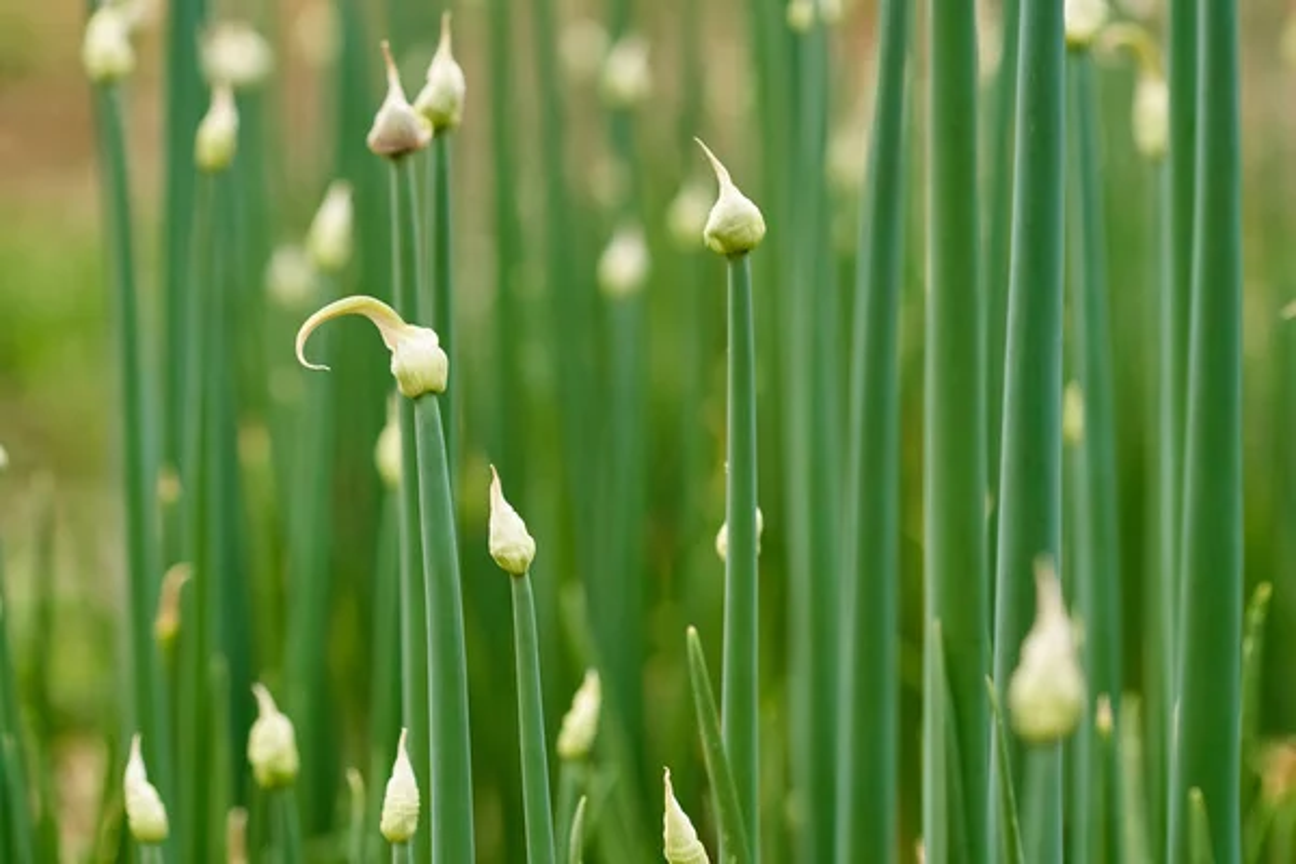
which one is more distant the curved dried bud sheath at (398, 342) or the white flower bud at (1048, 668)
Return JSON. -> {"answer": "curved dried bud sheath"}
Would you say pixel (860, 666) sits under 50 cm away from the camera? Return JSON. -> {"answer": false}
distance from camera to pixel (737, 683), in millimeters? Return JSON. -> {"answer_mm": 828}
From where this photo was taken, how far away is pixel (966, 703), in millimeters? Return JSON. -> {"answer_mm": 830}
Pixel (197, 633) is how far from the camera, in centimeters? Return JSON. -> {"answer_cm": 111.5}
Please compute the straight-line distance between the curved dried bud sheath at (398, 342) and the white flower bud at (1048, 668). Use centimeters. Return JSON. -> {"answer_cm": 22.3}
